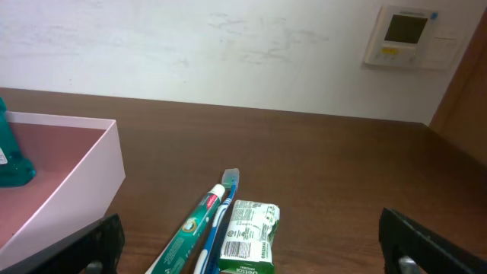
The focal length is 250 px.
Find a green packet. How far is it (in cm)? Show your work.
Location: (246, 252)
Opposite edges: (225, 235), (272, 240)
Apparent size = sqrt((272 - 225)^2 + (240 - 235)^2) = 47 px
Physical size ≈ 4.9 cm
Distance from the camera = focal length * physical size / apparent size = 250 * 4.9 / 47 = 26.1 cm
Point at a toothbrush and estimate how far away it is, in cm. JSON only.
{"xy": [230, 177], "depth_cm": 36.3}
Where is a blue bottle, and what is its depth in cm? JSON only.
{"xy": [17, 172], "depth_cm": 31.0}
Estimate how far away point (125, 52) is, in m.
0.554
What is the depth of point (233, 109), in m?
0.612
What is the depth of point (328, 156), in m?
0.474
